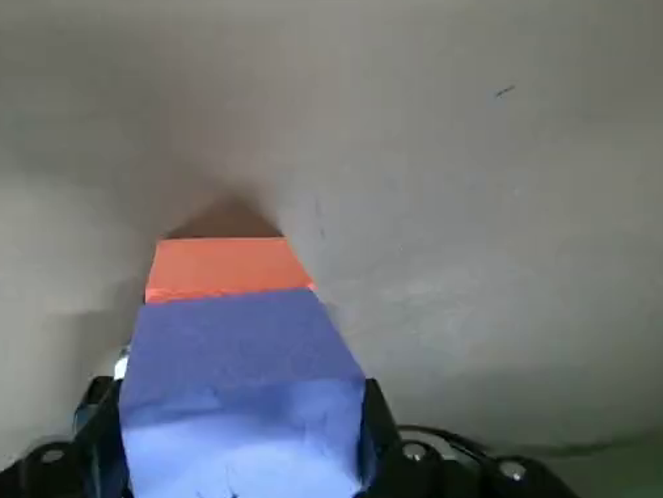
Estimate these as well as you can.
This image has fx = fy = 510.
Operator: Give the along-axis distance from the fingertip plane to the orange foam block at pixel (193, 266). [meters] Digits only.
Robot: 0.043
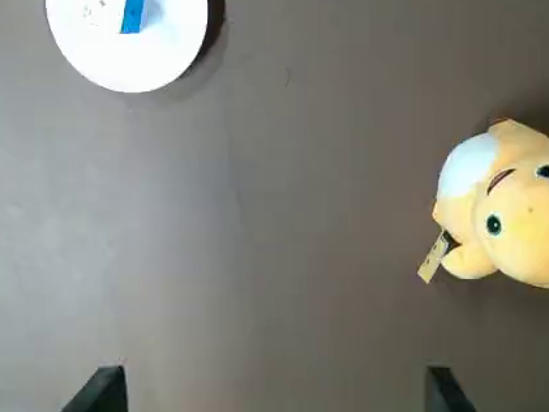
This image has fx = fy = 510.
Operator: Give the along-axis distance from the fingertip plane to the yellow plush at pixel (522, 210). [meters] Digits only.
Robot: 0.246
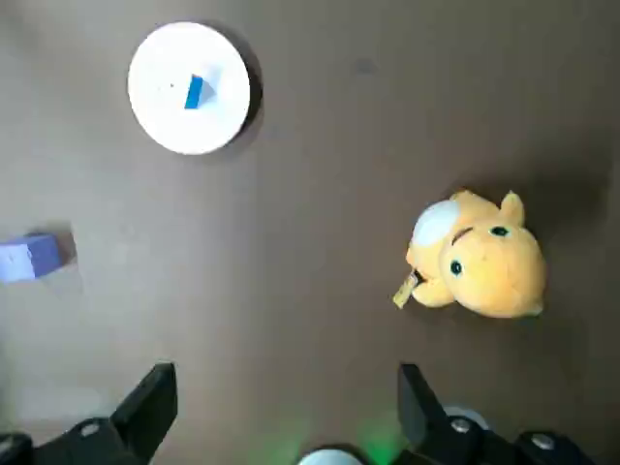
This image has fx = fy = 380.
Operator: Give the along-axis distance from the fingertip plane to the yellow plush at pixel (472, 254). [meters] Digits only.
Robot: 0.256
